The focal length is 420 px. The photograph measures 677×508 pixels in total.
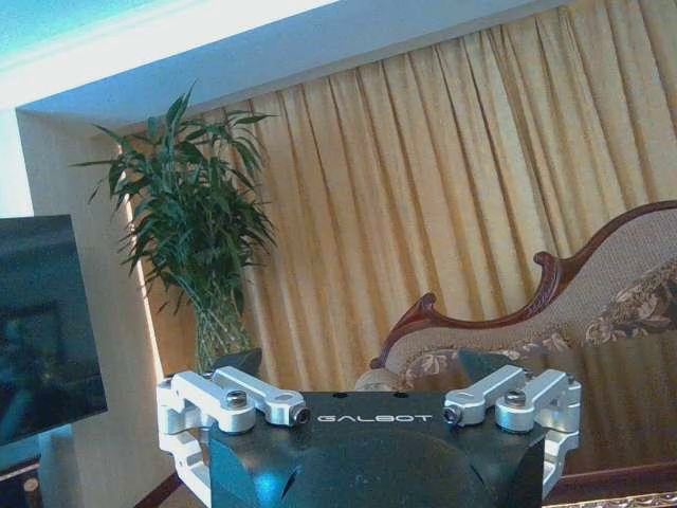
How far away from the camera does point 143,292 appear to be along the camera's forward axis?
2.744 metres

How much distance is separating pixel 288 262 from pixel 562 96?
1941 millimetres

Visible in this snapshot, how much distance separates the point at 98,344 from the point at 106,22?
165.1 cm

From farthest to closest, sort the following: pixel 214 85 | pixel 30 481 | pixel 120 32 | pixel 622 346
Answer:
1. pixel 214 85
2. pixel 120 32
3. pixel 30 481
4. pixel 622 346

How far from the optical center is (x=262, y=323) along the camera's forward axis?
104.83 inches

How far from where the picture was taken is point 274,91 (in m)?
2.715

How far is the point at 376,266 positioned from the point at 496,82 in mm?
1312

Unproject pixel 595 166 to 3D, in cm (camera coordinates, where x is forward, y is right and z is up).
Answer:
(242.0, 148.9, 54.3)

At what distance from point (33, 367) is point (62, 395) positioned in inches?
6.76

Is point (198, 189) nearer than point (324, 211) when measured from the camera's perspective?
Yes

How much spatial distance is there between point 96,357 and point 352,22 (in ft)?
6.632

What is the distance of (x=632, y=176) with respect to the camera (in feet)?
7.784

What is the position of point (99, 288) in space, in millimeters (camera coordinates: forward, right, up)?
(2403, -1396, -168)

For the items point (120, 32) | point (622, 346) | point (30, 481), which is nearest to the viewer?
point (622, 346)

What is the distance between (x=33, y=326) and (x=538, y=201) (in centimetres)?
265.1

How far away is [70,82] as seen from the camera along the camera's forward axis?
204.8cm

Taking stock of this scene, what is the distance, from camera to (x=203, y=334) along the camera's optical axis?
2.014 metres

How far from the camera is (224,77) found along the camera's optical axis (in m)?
2.302

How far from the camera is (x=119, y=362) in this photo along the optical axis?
2.415 metres

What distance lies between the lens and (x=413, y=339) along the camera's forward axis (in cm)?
195.4

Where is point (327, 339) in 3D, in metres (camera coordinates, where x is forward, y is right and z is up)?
(2.640, -0.083, -0.504)

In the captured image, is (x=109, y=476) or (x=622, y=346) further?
(x=109, y=476)

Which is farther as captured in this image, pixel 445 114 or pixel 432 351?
pixel 445 114
